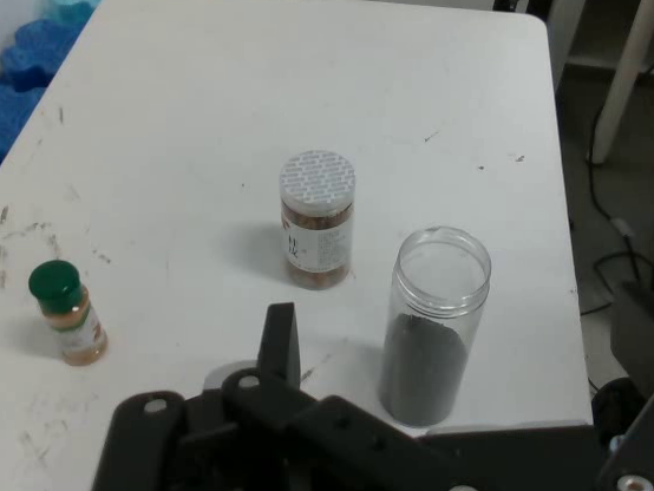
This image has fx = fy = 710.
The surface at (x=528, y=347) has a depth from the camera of 62.2 cm.
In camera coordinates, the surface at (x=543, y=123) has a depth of 81.1 cm.
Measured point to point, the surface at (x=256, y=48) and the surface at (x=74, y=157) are 26.9 cm apart.
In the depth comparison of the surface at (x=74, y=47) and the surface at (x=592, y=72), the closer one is the surface at (x=74, y=47).
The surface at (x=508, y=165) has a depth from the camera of 76.6 cm.
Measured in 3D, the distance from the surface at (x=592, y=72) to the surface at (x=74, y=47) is 128.8 cm.
